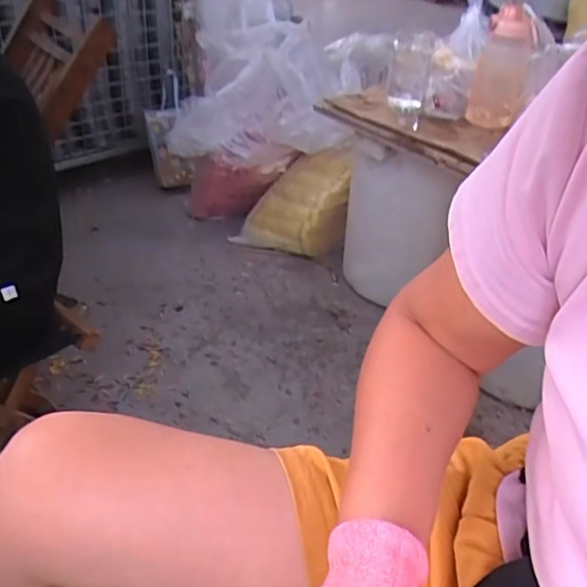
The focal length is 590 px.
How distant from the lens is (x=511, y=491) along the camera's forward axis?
0.396 meters

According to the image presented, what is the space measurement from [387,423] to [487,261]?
0.108 metres

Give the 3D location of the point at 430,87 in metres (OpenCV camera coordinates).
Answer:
(0.281, -0.425, 1.220)

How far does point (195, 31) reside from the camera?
1634mm

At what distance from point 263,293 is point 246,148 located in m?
0.366

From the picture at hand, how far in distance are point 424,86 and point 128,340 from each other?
0.822 meters

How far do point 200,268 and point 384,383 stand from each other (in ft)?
3.857

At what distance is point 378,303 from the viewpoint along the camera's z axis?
1434mm

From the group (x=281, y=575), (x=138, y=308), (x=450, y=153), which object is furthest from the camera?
(x=138, y=308)

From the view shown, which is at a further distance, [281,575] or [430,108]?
[430,108]

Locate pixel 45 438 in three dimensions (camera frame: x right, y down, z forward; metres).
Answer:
(-0.165, 0.097, 0.394)

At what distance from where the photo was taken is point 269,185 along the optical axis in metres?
1.603

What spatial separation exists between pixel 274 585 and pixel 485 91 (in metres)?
1.028

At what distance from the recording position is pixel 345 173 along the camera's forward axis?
1.477m

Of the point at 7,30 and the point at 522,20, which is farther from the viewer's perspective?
the point at 7,30

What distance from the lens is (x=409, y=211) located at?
130.0cm

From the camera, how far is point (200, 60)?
5.624 feet

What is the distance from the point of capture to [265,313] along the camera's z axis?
1.375 meters

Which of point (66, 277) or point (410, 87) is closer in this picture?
point (410, 87)

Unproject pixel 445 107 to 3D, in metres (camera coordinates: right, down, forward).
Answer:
(0.318, -0.388, 1.236)

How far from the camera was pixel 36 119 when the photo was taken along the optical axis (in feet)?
2.727

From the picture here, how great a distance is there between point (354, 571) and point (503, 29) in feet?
3.631

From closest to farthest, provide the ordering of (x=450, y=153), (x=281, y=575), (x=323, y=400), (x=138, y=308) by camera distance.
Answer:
(x=281, y=575), (x=450, y=153), (x=323, y=400), (x=138, y=308)
